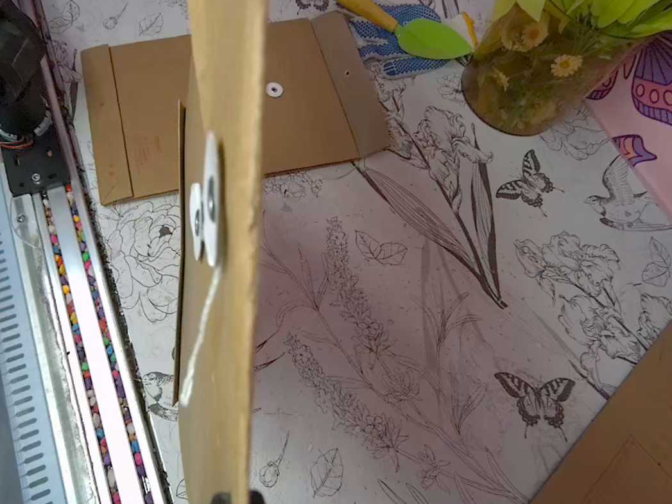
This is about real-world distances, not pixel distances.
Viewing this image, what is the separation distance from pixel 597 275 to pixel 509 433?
23.0 cm

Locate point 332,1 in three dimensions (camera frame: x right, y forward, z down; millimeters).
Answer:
(-14, 712, -364)

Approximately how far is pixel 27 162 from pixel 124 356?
26.4 cm

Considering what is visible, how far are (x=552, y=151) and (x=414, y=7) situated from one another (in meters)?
0.29

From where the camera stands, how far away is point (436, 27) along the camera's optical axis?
2.341ft

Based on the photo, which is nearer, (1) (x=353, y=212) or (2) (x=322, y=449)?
(2) (x=322, y=449)

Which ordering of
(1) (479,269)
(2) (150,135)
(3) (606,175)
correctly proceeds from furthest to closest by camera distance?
(3) (606,175), (1) (479,269), (2) (150,135)

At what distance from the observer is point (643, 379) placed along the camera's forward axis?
57.9cm

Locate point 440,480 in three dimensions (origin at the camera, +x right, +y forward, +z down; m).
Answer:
(0.103, 0.479, 0.223)

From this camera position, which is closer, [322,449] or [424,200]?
[322,449]

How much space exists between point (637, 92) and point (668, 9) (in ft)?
0.63

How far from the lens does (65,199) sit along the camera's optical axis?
47.8 centimetres

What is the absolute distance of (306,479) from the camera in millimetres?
442

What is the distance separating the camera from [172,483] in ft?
1.32

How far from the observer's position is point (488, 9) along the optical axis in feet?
2.54

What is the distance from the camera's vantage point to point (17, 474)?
359mm

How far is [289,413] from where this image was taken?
1.515 feet

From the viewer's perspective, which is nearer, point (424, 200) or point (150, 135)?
point (150, 135)

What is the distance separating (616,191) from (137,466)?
27.05 inches

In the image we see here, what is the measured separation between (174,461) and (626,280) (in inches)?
22.83

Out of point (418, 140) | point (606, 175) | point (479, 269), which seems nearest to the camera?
point (479, 269)

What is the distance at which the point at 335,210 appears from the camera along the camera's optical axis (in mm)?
571

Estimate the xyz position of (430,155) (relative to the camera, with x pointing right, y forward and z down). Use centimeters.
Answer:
(11.8, 63.9, -12.1)
